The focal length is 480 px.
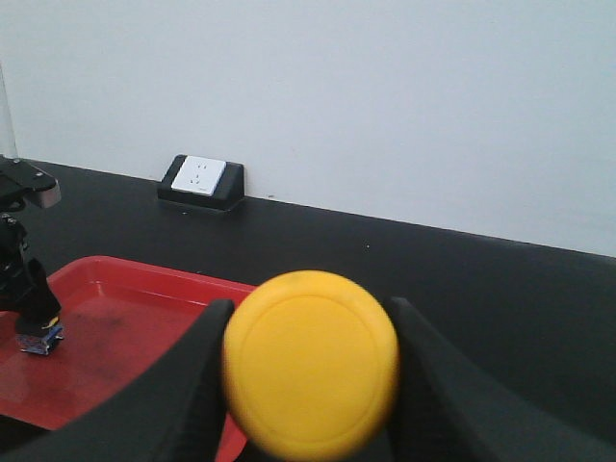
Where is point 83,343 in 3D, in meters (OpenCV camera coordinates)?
(-0.253, 0.144, 0.544)

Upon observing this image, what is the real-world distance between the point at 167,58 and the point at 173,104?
88mm

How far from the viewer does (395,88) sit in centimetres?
82.2

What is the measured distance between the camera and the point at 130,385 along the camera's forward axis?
82 millimetres

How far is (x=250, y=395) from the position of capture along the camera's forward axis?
0.076 metres

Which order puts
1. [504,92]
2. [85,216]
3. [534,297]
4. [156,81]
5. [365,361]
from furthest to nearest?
[156,81]
[85,216]
[504,92]
[534,297]
[365,361]

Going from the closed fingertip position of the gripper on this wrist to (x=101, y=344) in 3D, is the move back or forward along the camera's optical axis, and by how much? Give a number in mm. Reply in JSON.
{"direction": "forward", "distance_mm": 424}

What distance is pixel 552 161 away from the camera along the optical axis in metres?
0.798

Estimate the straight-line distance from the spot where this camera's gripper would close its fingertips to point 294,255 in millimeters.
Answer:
647

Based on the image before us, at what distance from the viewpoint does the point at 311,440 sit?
0.086 m

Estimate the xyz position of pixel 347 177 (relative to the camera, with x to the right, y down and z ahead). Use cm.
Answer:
(8.0, -7.4, 91.2)

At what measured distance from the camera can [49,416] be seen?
0.417 m

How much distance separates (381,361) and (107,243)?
2.481ft

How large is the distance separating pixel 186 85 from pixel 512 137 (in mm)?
608

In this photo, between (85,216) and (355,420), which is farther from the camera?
(85,216)

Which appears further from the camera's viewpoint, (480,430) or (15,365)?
(15,365)

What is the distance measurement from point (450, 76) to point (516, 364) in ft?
1.526

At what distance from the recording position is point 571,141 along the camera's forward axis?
779mm

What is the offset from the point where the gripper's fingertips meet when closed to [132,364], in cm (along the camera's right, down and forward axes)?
(-18.8, 13.0, 39.7)

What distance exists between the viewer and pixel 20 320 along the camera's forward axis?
1.659 feet

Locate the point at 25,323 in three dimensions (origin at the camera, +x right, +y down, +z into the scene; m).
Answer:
(-0.295, 0.113, 0.504)

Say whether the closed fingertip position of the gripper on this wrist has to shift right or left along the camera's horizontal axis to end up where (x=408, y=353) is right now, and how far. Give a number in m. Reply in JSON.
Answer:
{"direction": "right", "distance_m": 0.020}

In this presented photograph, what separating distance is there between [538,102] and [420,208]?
0.264 meters

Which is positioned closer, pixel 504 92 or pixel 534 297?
pixel 534 297

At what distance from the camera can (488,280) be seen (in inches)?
28.87

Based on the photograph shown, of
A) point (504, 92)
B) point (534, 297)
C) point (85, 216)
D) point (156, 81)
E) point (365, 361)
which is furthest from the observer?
point (156, 81)

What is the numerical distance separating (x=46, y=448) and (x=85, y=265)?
641 mm
